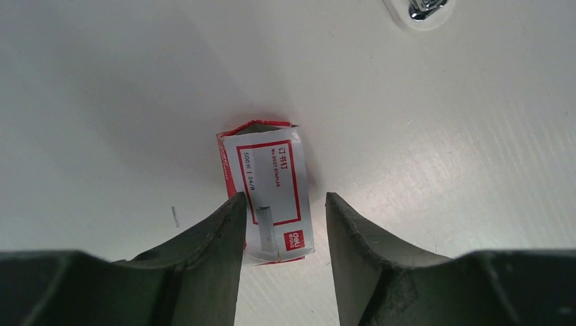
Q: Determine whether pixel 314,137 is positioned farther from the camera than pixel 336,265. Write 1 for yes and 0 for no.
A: 1
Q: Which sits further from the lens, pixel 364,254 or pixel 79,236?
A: pixel 79,236
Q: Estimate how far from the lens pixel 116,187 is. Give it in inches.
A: 6.2 inches
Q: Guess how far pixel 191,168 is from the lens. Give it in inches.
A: 6.1 inches
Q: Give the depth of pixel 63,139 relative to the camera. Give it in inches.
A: 5.9 inches
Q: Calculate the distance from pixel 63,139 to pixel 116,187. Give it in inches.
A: 1.4 inches
